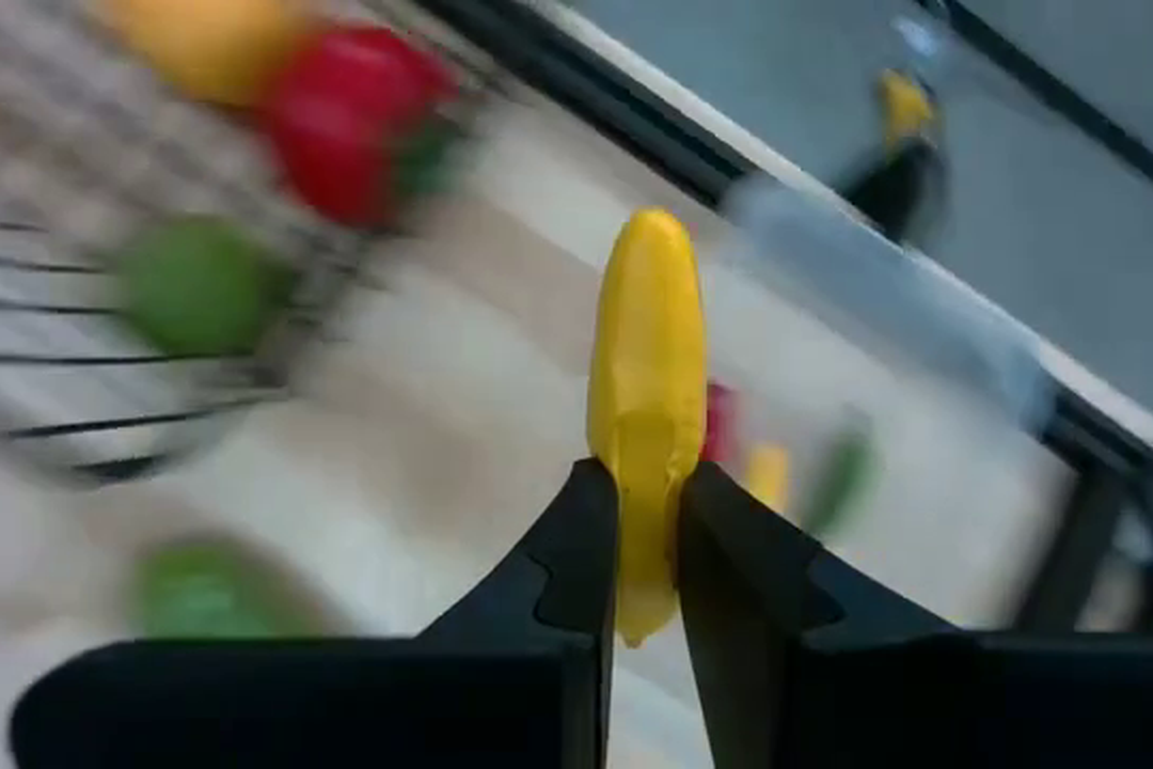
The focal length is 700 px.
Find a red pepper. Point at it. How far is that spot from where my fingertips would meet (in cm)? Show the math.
Where the fingertips would meet: at (658, 497), depth ≈ 10.9 cm
Red pepper: at (361, 88), depth ≈ 22.1 cm
Forward = object depth − fingertip depth = 22.1 − 10.9 = 11.2 cm
Right of the fingertips ≈ -8.4 cm
Down from the fingertips ≈ -11.1 cm
Straight-line distance = √(forward² + right² + down²) = √(11.2² + (-8.4)² + (-11.1)²) = 17.9 cm
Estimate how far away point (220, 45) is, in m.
0.236
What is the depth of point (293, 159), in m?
0.229
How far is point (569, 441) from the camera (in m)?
0.282
